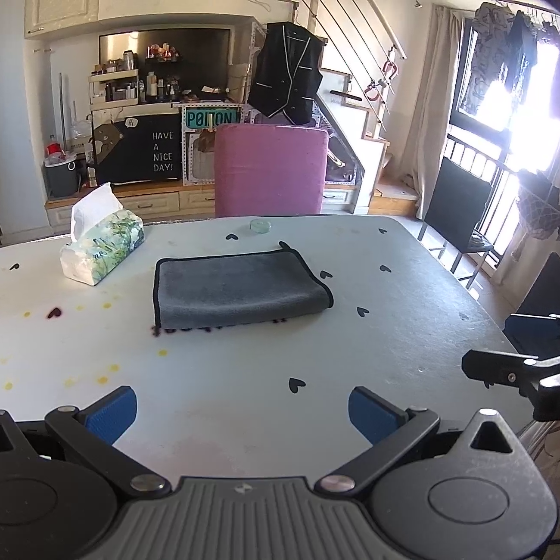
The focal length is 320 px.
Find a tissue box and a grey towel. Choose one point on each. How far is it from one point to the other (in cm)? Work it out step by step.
Tissue box: at (93, 255), depth: about 51.7 cm
Grey towel: at (227, 290), depth: about 54.9 cm
Offset in the image plane: about 24.4 cm
Depth offset = 54.9 - 51.7 = 3.2 cm
Straight-line distance = sqrt(offset in the image plane^2 + depth offset^2) = sqrt(24.4^2 + 3.2^2) = 24.6 cm
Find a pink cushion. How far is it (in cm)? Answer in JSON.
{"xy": [270, 169], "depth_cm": 186.7}
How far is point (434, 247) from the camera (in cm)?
211.2
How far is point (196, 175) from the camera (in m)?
2.04
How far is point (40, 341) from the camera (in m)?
0.45
